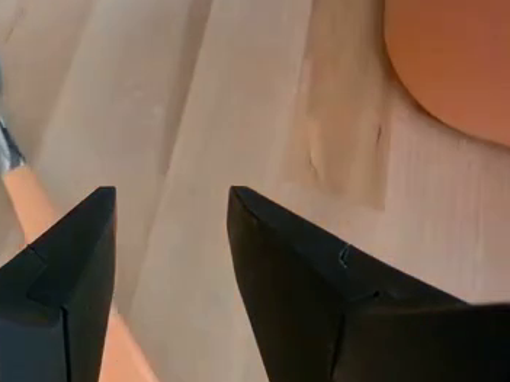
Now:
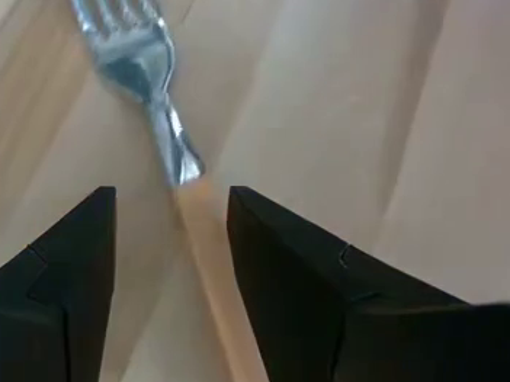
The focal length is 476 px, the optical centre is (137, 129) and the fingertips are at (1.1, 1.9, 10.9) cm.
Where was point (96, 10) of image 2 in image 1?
out of view
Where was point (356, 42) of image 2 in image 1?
[142, 52]
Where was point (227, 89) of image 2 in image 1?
[43, 96]
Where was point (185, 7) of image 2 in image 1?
[7, 30]
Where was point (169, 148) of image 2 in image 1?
[0, 147]
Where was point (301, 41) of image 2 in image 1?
[100, 54]
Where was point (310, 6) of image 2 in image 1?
[107, 25]
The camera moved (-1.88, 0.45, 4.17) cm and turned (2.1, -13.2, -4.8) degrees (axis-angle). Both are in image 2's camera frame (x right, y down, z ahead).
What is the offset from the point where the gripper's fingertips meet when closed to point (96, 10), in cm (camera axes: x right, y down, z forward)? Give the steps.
Match in image 1: out of view, so can't triangulate
Depth ≈ 14.3 cm
Right of the camera = (x − centre x) × depth / focal length = (96 − 137) × 14.3 / 476 = -1.2 cm
Down from the camera = (y − centre y) × depth / focal length = (10 − 129) × 14.3 / 476 = -3.6 cm
From the fingertips = (right, down, depth) − fingertips = (-1.2, -3.6, 14.3) − (1.1, 1.9, 10.9) = (-2.3, -5.5, 3.4) cm
Between the fingers? no
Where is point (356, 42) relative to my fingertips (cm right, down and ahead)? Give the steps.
Match in image 1: (142, 52)
Lens distortion: small
Without the rotation = (142, 52) rotated by (-2.1, 13.2, 4.8) degrees = (259, 73)
Shift in x = 259 − 356 = -97 px
Pixels from centre = 259 − 137 = 122 px
Depth = (focal length × move right − pixels from centre × move ahead) / shift = (476 × (-1.88) − 122 × 4.17) / (-97) = (-894.88 − 508.74) / (-97) = -1403.62 / (-97) = 14.5 cm
Right of the camera = (x − centre x) × depth / focal length = (356 − 137) × 14.5 / 476 = 6.7 cm
Down from the camera = (y − centre y) × depth / focal length = (42 − 129) × 14.5 / 476 = -2.7 cm
From the fingertips = (right, down, depth) − fingertips = (6.7, -2.7, 14.5) − (1.1, 1.9, 10.9) = (5.6, -4.6, 3.6) cm
Between the fingers? no
